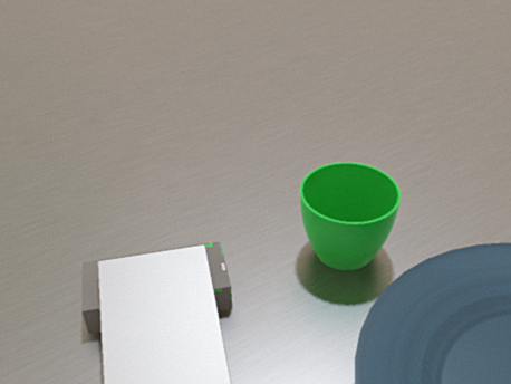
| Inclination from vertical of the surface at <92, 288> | 90° |
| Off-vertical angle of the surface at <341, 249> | 12° |
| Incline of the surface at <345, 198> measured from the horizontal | 76° |
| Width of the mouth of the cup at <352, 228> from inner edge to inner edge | 45 millimetres |
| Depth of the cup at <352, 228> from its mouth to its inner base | 33 millimetres |
